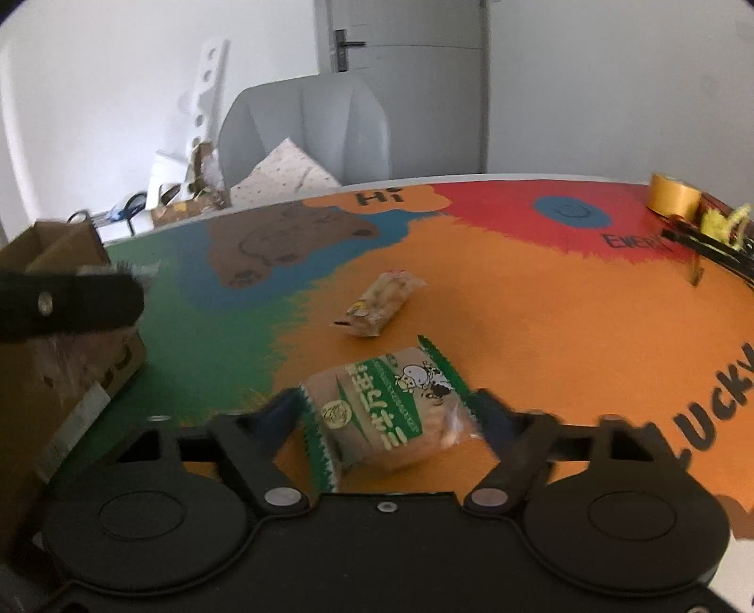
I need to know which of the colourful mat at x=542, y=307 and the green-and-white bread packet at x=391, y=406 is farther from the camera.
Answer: colourful mat
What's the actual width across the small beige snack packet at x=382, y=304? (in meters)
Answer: 0.023
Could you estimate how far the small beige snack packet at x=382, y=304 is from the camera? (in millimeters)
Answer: 208
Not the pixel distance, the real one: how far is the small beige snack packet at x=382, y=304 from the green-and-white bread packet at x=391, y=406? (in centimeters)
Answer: 8.0
